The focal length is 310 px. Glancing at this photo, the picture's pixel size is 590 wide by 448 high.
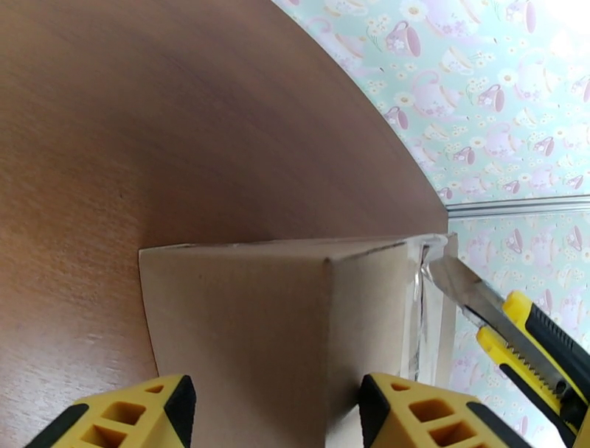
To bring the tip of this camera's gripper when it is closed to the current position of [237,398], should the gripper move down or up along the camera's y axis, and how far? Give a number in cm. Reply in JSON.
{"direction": "down", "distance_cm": 2.3}

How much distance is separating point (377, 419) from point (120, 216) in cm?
19.0

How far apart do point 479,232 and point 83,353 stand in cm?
88.6

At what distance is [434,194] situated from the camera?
64.9 cm

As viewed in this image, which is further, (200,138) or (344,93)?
(344,93)

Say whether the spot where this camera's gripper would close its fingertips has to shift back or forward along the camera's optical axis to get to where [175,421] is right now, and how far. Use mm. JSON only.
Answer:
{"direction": "back", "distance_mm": 22}

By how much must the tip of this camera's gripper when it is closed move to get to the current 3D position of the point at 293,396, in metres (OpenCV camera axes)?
(0.002, 0.005, 0.001)

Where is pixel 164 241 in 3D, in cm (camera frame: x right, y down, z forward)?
(-8.2, 0.6, 21.3)

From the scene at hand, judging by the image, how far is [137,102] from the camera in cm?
19.7

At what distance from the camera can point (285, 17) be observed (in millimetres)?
315

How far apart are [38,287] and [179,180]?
130 millimetres

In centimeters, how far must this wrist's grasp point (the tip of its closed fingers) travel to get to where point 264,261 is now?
4.1

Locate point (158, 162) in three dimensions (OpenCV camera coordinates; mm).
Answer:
(-88, -51, 211)

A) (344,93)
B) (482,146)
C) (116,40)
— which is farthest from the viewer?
(482,146)

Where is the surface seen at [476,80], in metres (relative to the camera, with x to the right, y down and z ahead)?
(0.314, -0.241, 0.368)

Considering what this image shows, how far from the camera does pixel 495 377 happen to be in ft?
1.807

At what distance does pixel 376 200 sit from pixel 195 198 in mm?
286

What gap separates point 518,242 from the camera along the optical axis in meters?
0.628

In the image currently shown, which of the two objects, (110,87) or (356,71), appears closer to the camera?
(110,87)

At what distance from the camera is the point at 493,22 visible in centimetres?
25.3

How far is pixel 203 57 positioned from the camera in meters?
0.237

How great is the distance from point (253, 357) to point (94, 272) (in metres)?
0.132

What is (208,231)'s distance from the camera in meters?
0.240

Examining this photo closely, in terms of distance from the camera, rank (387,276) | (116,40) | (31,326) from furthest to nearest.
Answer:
(116,40), (31,326), (387,276)

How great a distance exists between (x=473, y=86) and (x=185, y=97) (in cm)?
44.0

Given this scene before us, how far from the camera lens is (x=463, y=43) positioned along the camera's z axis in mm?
313

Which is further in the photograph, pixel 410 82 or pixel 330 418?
pixel 410 82
